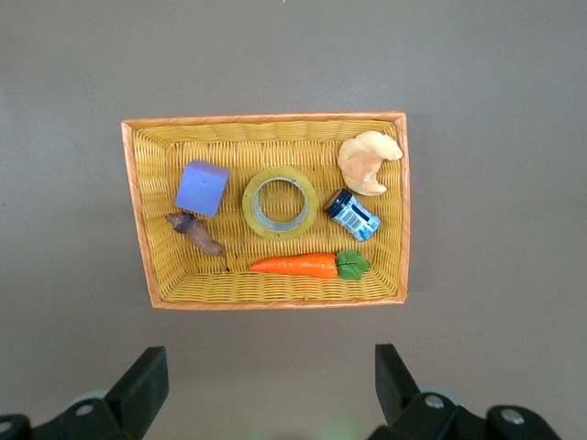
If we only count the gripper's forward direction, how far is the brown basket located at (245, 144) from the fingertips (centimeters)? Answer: 40.1 centimeters
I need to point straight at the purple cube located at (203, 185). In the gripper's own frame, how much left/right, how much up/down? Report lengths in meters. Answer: left: 0.117 meters; up: 0.071 meters
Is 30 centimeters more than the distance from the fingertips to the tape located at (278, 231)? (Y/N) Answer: N
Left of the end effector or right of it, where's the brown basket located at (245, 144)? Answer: left
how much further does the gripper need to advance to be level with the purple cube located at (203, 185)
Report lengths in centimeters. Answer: 34.9 centimeters
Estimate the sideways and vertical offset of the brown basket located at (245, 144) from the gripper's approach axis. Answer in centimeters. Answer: left: 6.3 centimeters; up: 13.3 centimeters
